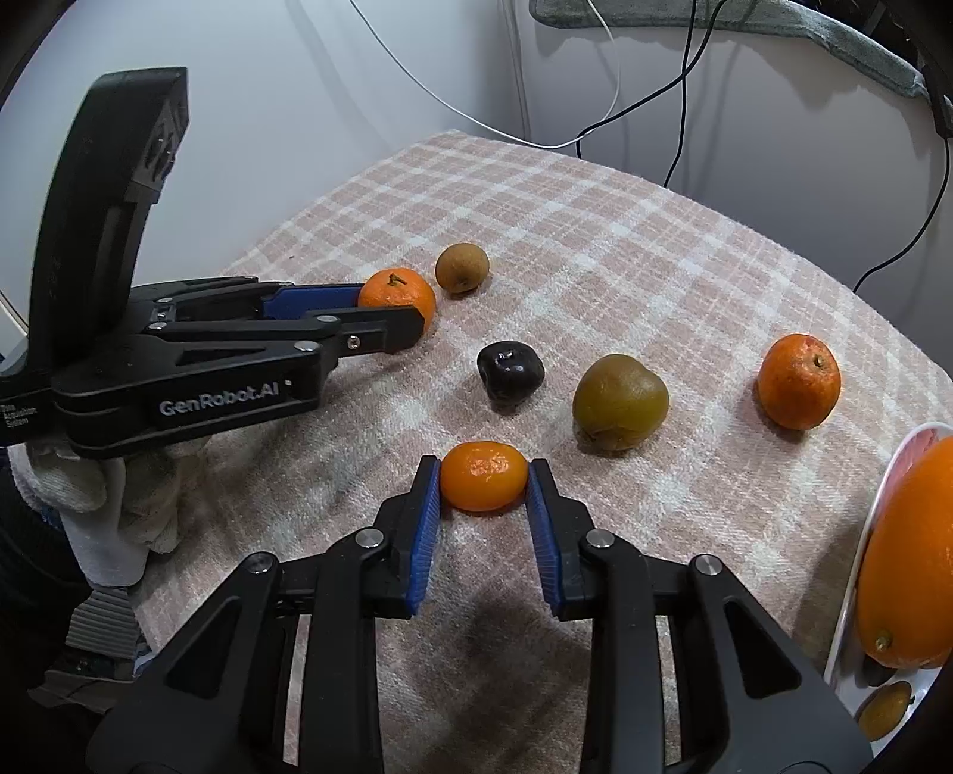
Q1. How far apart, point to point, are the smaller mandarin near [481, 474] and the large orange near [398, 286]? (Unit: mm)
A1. 94 mm

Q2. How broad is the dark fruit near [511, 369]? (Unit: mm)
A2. 23 mm

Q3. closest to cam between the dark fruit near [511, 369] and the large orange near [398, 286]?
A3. The dark fruit

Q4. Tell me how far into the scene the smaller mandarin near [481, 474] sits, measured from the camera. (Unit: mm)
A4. 109 mm

